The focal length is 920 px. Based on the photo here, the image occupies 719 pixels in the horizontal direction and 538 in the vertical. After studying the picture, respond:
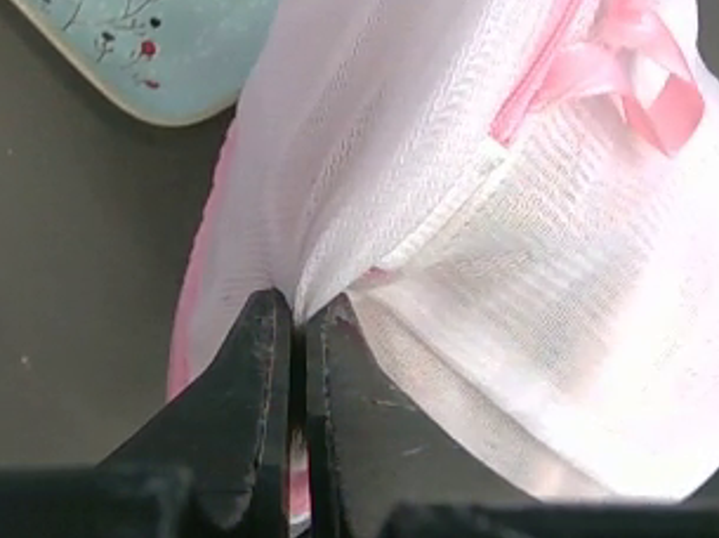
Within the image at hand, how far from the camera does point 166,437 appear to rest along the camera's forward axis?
0.088 metres

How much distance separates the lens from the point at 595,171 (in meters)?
0.154

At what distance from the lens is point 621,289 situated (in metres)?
0.170

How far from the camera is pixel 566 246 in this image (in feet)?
0.520

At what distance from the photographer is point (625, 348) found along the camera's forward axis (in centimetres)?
17.7

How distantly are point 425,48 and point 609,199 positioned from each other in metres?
0.052

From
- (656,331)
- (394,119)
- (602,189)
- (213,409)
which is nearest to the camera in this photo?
(213,409)

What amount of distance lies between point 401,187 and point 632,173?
0.055 meters

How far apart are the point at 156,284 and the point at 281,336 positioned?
0.696 feet

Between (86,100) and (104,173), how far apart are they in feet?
0.092

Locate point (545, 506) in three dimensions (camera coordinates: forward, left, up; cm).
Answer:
(3.5, -0.7, -0.9)

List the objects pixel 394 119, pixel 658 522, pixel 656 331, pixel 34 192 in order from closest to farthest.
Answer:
pixel 658 522 → pixel 394 119 → pixel 656 331 → pixel 34 192

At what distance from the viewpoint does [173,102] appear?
1.042 ft

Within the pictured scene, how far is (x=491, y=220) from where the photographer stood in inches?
5.65

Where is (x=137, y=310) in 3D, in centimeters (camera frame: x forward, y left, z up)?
(32.0, 7.8, -1.4)

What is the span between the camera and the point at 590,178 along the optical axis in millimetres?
153

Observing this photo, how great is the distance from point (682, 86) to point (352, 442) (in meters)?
0.094

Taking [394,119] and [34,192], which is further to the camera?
[34,192]

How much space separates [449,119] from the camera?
4.85 inches

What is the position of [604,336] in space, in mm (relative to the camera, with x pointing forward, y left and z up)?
(173, -44, -12)

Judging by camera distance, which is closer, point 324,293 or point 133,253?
point 324,293

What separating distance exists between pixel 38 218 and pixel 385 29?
21.3 cm

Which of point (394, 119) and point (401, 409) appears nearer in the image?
point (401, 409)
